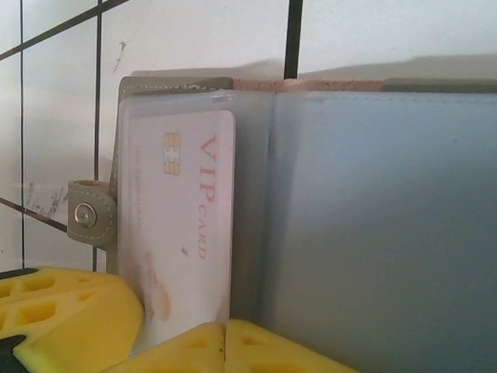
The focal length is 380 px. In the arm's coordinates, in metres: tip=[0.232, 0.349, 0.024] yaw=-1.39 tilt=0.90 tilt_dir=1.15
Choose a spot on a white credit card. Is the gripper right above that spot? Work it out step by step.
White credit card: at (177, 157)
Going straight down, the gripper lands at: (261, 329)
Offset right in the picture ≈ -0.012 m
Offset up in the picture ≈ 0.047 m
Picture right, in the arm's axes = (cos(yaw), sin(yaw)) = (cos(-1.39), sin(-1.39)) = (0.180, -0.984)
Picture up, in the arm's axes = (-sin(yaw), cos(yaw)) = (0.984, 0.180)
Move = offset right × picture right + offset up × picture up = -0.012 × (0.180, -0.984) + 0.047 × (0.984, 0.180) = (0.044, 0.020) m
Target = tip + move = (0.232, 0.349) + (0.044, 0.020) = (0.276, 0.369) m
Length of the move = √(0.044² + 0.020²) = 0.048 m
Lined up (within 0.02 m)? 0.048 ≥ 0.02, so no
